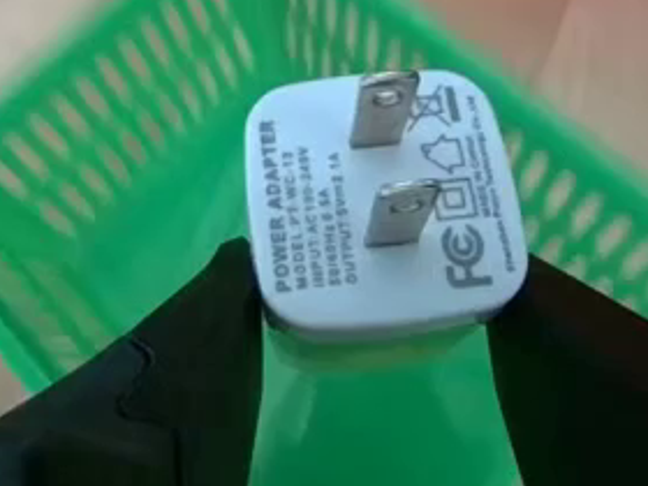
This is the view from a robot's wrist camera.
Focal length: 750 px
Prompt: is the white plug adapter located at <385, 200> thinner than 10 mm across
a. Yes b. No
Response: b.

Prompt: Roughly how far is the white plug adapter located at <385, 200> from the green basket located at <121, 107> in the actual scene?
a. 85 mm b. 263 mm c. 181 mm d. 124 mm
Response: d.

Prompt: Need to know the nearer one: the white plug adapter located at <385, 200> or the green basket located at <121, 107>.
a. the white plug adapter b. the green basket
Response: a.

